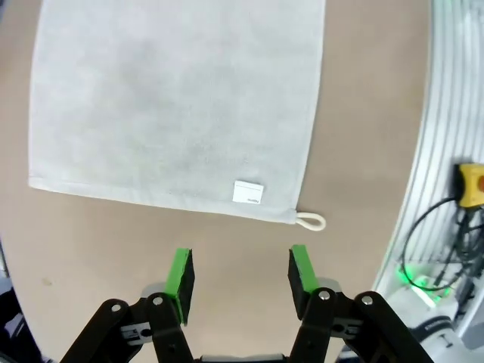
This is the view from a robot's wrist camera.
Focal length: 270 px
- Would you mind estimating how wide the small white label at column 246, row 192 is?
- Close to 3.1 centimetres.
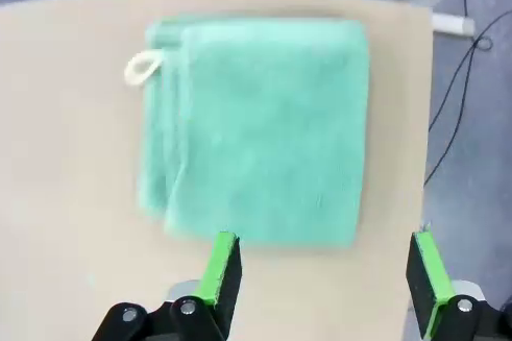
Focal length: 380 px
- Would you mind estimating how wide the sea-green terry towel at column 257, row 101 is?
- Close to 17.8 centimetres.
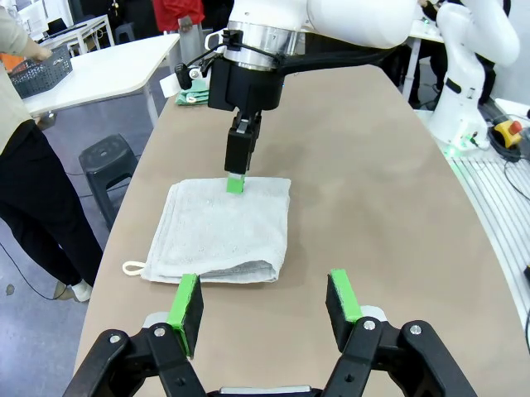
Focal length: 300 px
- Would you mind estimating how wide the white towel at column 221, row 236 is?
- Close to 19.1 centimetres.
